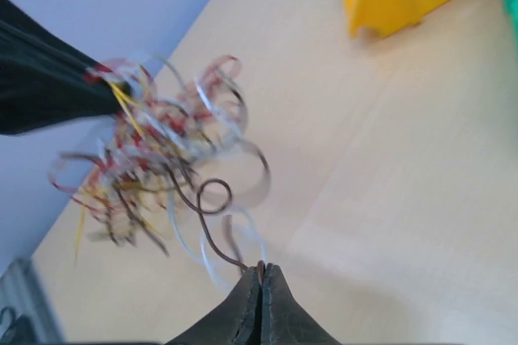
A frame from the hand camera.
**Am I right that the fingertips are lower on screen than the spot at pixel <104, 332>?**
no

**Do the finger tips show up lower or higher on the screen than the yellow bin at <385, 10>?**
lower

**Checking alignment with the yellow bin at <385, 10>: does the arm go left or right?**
right

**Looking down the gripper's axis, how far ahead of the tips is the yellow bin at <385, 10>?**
roughly 11.2 in

